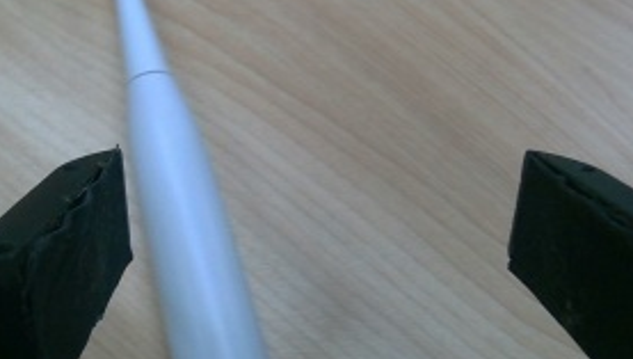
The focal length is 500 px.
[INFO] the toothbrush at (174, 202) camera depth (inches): 6
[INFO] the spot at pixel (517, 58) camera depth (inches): 9
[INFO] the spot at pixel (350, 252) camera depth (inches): 7
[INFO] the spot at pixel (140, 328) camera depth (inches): 6
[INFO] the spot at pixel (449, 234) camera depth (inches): 7
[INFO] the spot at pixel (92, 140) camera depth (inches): 6
